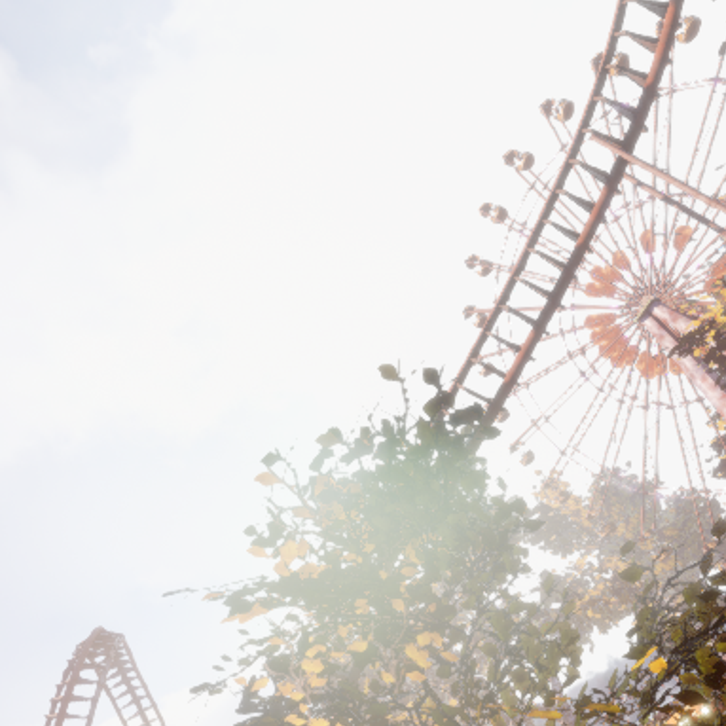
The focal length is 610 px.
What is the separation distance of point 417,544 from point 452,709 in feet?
4.46

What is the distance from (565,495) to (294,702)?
63.7m

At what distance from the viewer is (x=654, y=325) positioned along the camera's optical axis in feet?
174

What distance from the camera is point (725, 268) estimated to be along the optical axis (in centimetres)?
5162

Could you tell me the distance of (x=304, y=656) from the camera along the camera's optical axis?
4899 mm

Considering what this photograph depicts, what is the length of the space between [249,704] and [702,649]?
329 centimetres

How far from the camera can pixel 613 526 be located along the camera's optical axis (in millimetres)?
60212

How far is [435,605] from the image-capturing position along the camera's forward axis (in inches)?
189

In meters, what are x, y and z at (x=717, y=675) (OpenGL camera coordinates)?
(2.81, -2.52, -4.84)

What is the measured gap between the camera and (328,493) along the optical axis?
5.35 metres

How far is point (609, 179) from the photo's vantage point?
18.8m

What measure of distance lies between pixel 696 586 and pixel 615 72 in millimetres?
58898

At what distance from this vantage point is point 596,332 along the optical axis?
193ft

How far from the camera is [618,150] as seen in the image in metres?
17.9

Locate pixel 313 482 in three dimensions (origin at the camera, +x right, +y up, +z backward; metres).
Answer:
(-0.50, -1.20, -5.82)

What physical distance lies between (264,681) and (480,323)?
67.8 metres

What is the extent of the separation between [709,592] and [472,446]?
1360cm

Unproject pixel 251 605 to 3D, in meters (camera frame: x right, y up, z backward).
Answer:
(-0.93, -2.02, -4.73)
